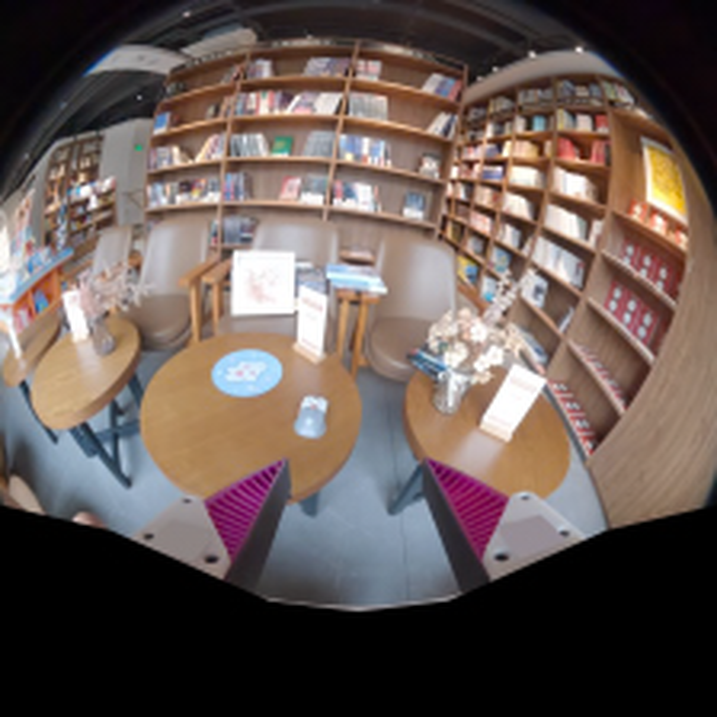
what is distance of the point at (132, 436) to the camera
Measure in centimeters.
About 97 cm
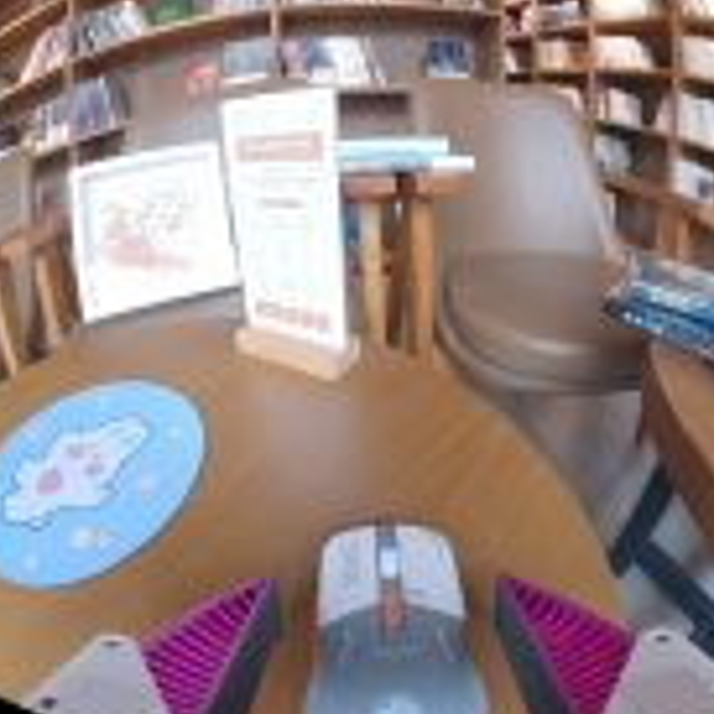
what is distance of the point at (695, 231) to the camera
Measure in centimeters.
About 186 cm
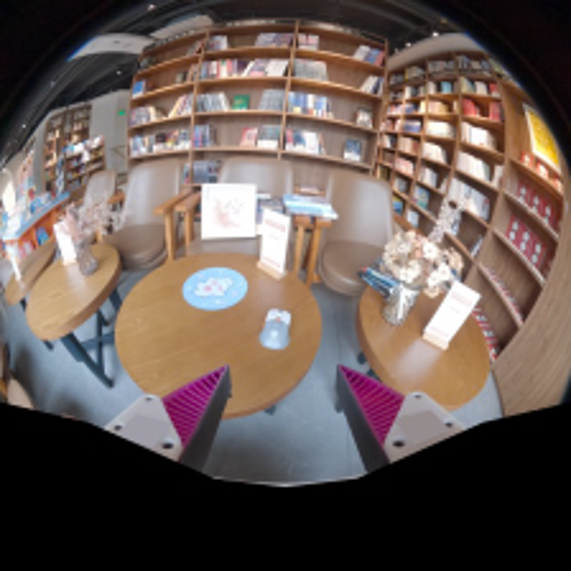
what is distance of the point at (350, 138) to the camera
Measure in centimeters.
About 176 cm
